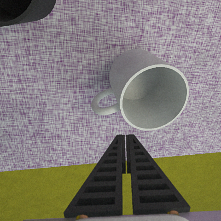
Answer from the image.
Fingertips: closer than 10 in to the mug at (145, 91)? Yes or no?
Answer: yes
